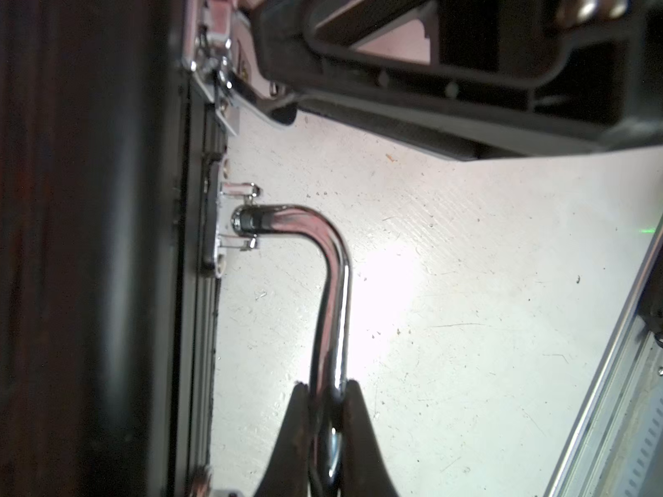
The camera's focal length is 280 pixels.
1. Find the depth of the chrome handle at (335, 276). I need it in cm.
8.2
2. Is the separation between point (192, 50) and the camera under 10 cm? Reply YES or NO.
YES
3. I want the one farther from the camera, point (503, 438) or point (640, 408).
point (640, 408)
